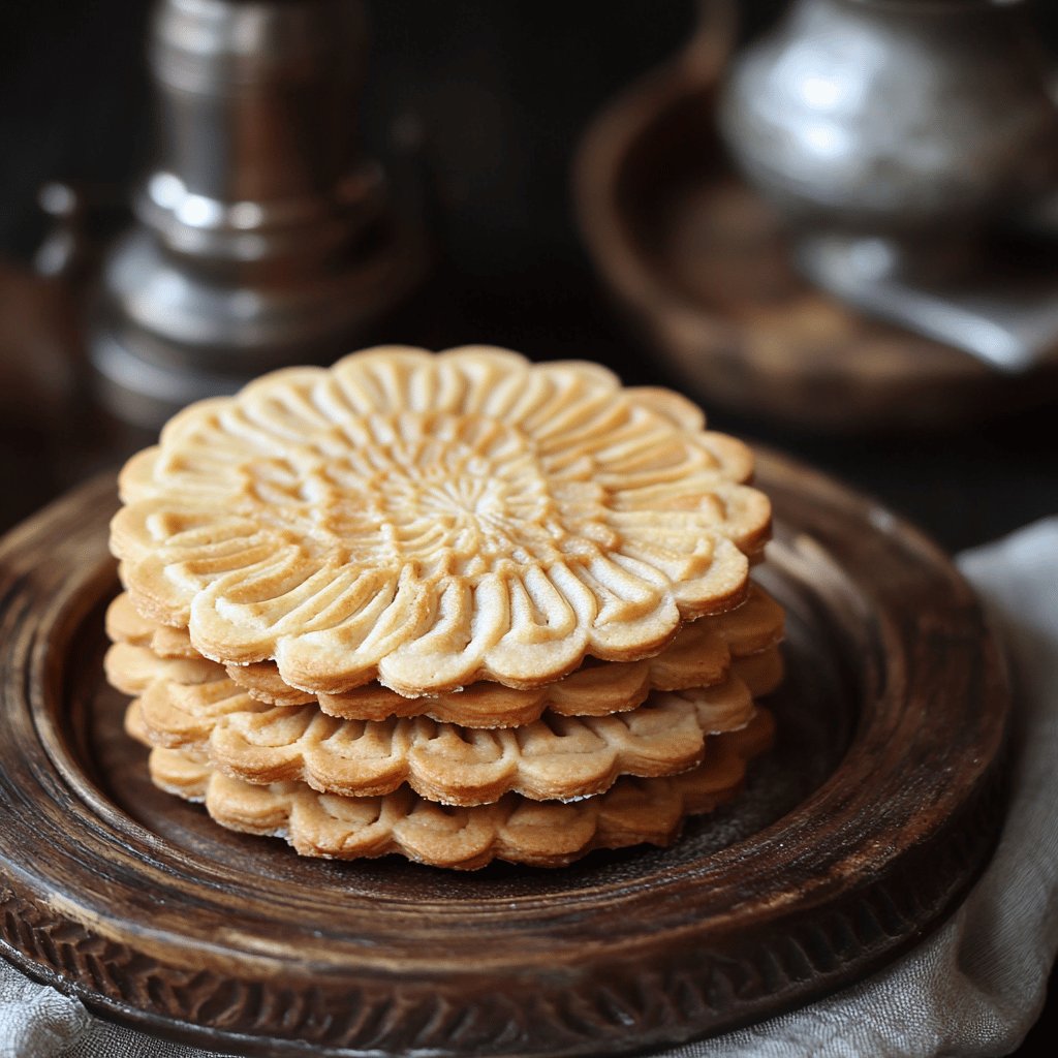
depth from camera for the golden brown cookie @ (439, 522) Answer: 35.8 centimeters, roughly.
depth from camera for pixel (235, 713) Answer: 34.6 centimeters, roughly.
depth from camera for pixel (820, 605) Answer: 40.0 centimeters, roughly.
